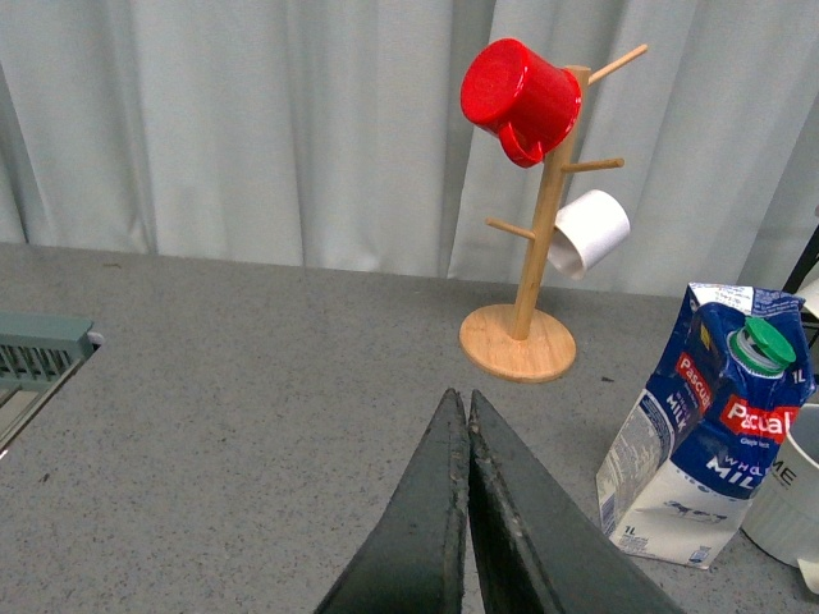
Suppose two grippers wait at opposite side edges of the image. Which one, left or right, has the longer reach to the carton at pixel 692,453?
left
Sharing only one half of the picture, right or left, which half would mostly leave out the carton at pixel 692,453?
left
